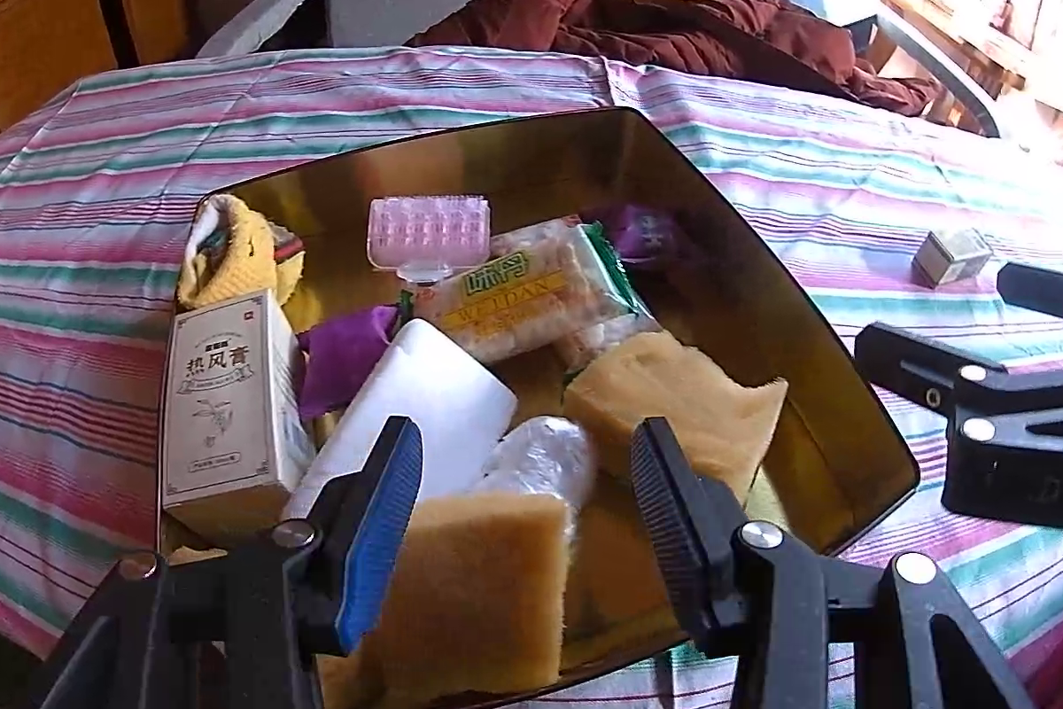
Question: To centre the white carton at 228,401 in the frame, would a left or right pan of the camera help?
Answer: left

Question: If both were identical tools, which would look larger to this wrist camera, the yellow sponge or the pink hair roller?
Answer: the yellow sponge

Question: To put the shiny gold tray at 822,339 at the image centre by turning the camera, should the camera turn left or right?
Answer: right

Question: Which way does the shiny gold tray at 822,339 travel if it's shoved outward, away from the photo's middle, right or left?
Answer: right

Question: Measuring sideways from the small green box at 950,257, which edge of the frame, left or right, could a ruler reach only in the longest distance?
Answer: left

